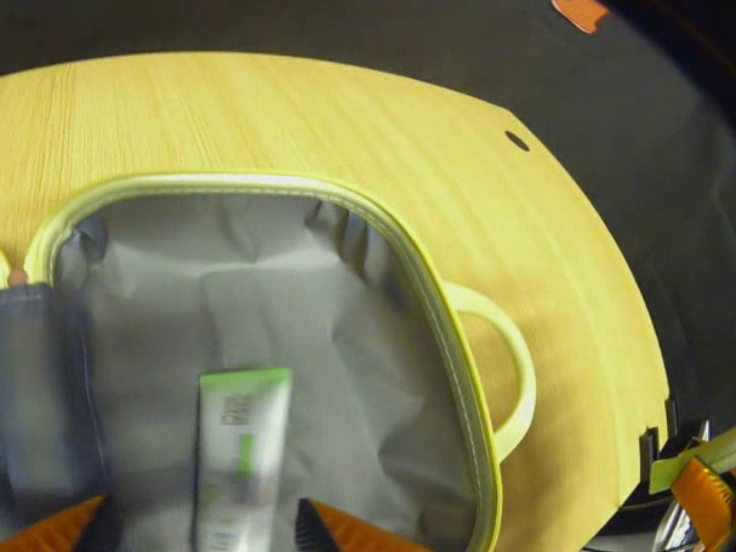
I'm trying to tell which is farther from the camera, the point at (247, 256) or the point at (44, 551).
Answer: the point at (247, 256)
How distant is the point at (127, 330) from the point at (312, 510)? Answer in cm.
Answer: 16.7 cm
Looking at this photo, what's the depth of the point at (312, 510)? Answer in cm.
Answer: 12.5 cm
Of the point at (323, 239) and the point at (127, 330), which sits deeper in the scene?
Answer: the point at (323, 239)
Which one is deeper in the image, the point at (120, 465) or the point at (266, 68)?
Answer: the point at (266, 68)
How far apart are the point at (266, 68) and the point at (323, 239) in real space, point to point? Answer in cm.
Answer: 33.7 cm
